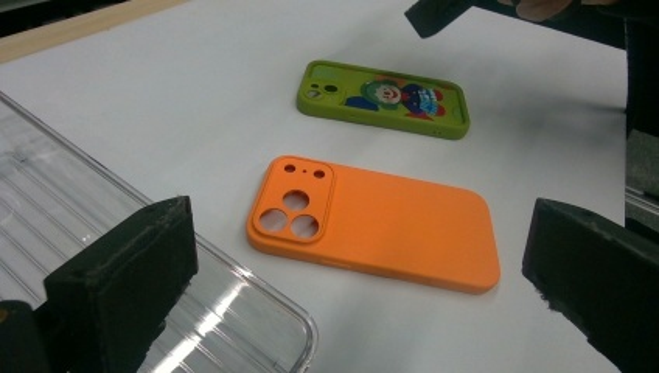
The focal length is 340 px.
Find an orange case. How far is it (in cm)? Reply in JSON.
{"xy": [373, 226], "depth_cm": 21.0}
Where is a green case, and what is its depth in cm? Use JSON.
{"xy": [384, 100], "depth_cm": 30.2}
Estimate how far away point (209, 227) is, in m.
0.210
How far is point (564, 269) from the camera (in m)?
0.077
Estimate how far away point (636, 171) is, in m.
1.256
